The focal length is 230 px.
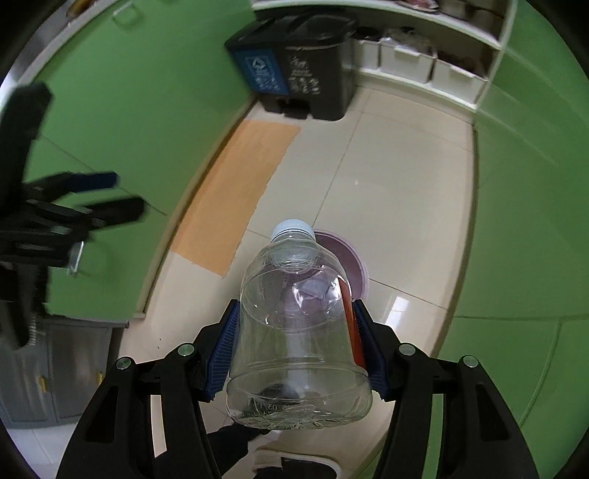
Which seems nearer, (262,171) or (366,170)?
(366,170)

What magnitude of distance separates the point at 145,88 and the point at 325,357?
694mm

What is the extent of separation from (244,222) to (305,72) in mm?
528

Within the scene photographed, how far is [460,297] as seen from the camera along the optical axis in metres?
0.465

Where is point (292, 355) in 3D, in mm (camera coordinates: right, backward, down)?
(-2, -77, 39)

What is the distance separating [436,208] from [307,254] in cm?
64.9

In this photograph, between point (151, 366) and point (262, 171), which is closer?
point (151, 366)

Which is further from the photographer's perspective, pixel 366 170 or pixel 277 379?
pixel 366 170

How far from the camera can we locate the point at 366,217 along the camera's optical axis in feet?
2.073

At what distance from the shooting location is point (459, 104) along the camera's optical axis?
0.580m

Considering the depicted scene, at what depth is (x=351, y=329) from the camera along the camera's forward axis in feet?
0.305

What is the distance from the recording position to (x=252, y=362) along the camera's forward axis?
0.262 feet

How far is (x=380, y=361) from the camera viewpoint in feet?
0.234

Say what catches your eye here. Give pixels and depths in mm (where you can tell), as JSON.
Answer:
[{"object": "wastebasket", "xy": [355, 265], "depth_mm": 421}, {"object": "clear plastic bottle", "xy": [295, 332]}, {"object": "white cap", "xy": [293, 227], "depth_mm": 146}]

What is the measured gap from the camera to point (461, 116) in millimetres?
628

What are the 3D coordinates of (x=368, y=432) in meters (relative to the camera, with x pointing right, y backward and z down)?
(0.207, -0.469, 0.527)

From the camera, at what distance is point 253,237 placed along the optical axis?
0.689 meters

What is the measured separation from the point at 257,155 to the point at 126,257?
1.877ft
